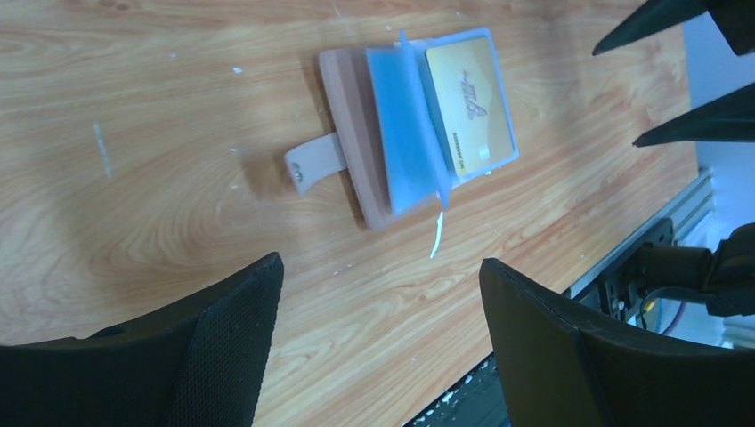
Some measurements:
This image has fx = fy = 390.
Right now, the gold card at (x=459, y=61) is 17.0 cm from the gripper tips.
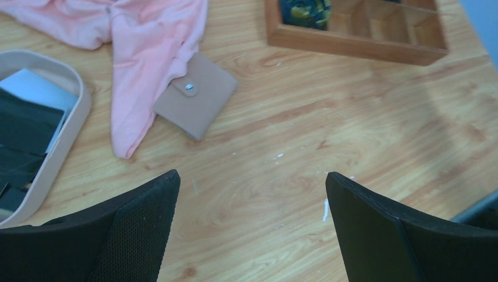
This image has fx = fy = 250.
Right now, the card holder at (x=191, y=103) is 21.8 cm from the gripper tips.
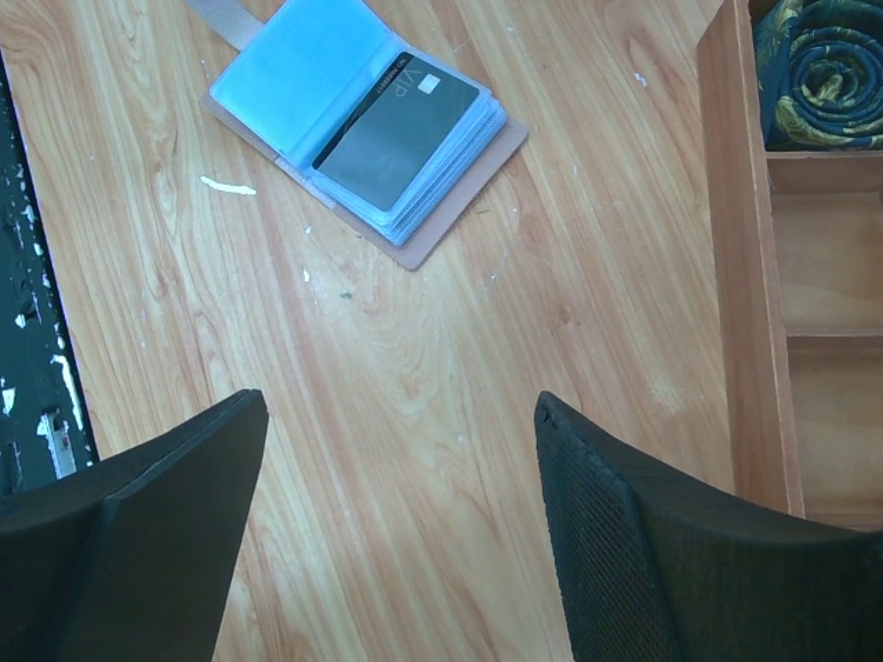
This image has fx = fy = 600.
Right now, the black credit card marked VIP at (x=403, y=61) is 24.6 cm from the gripper tips.
